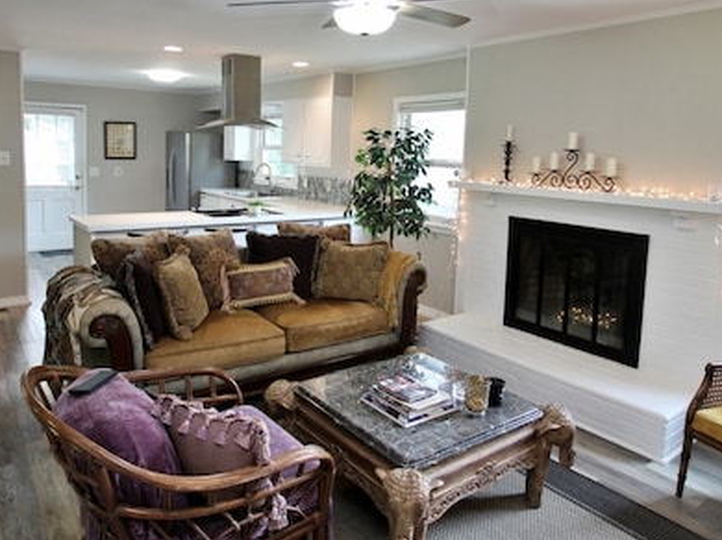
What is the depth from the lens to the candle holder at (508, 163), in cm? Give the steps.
Edge pixels: (509, 140), (505, 182)
True size across the line of sight ≈ 30.8 cm
Size in the image = √((509 - 505)² + (182 - 140)²) = 42 px
Focal length ≈ 570 px
Distance = focal length × true size / size in the image = 570 × 30.8 / 42 = 418.0 cm
